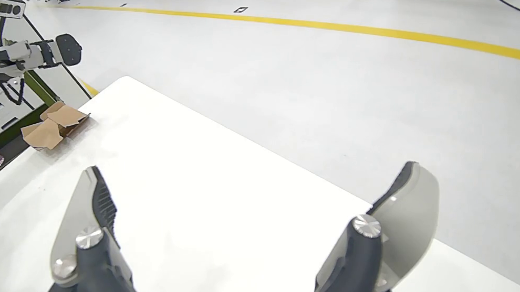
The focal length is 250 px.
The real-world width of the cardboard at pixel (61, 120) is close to 13.1 centimetres.
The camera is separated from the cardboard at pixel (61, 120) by 60.3 centimetres.
